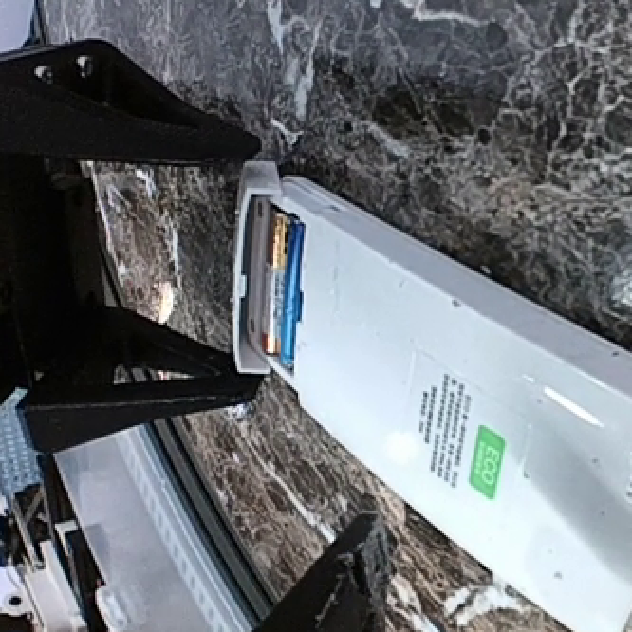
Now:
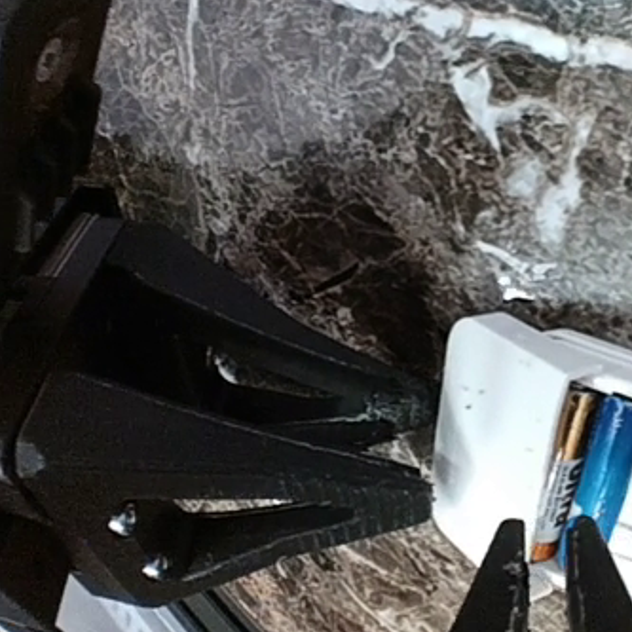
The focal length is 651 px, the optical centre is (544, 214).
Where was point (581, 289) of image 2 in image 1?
[312, 148]
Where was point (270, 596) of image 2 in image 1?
[195, 418]
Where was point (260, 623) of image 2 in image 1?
[192, 444]
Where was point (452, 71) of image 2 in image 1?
[267, 3]
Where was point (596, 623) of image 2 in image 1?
on the gripper
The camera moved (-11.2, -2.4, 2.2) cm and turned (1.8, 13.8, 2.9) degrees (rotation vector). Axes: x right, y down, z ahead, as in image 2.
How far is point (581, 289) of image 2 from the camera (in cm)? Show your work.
Same point in image 1: (312, 148)
Lens distortion: too large to triangulate
Depth by eye ≈ 13.1 cm
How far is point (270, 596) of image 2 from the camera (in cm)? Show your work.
Same point in image 1: (195, 418)
Lens distortion: too large to triangulate
Depth by eye ≈ 18.4 cm
